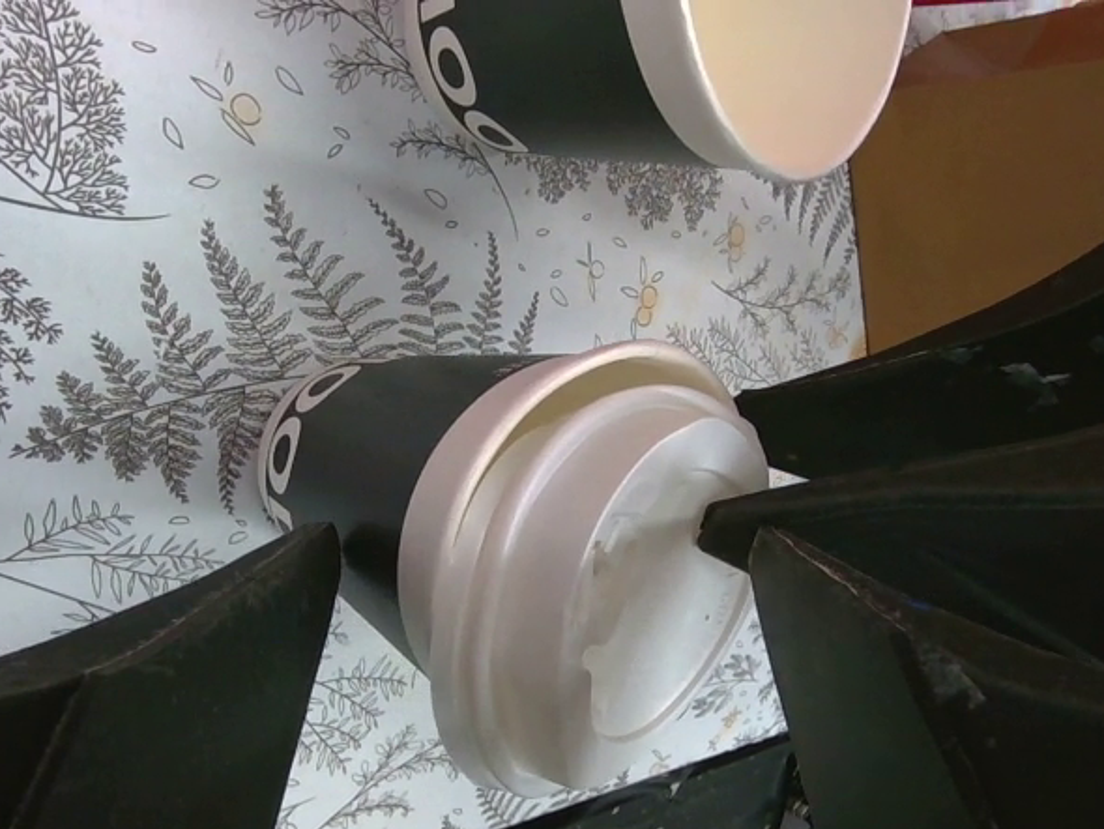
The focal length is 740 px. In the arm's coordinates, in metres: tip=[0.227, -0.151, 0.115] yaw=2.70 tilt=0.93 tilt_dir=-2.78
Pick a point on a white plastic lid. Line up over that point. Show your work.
White plastic lid: at (586, 618)
Spot straight below the gripper: (545, 544)
Offset right in the image ≈ -0.010 m, after correcting for the viewing angle (in raw pixels, the point is right of the landing spot)
Offset up in the image ≈ -0.005 m
Image right, in the arm's axes = (cos(yaw), sin(yaw)) = (cos(2.70), sin(2.70)) = (-0.904, 0.427)
Image up, in the arm's axes = (-sin(yaw), cos(yaw)) = (-0.427, -0.904)
Move = offset right * image right + offset up * image up = -0.010 * (-0.904, 0.427) + (-0.005) * (-0.427, -0.904) = (0.011, 0.000) m
Target = tip + move = (0.227, -0.151) + (0.011, 0.000) = (0.238, -0.151) m
Length of the move = sqrt(0.011^2 + 0.000^2) = 0.011 m
Lined up before the move (within 0.02 m)? 0.011 < 0.02, so yes
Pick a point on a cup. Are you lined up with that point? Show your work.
Cup: at (773, 88)
Spot straight below the gripper: (545, 544)
Offset right in the image ≈ 0.049 m
Offset up in the image ≈ 0.090 m
Image right, in the arm's axes = (cos(yaw), sin(yaw)) = (cos(2.70), sin(2.70)) = (-0.904, 0.427)
Image up, in the arm's axes = (-sin(yaw), cos(yaw)) = (-0.427, -0.904)
Move = offset right * image right + offset up * image up = 0.049 * (-0.904, 0.427) + 0.090 * (-0.427, -0.904) = (-0.083, -0.060) m
Target = tip + move = (0.227, -0.151) + (-0.083, -0.060) = (0.144, -0.211) m
Length of the move = sqrt((-0.083)^2 + (-0.060)^2) = 0.102 m
Lined up (within 0.02 m)? 0.102 >= 0.02, so no
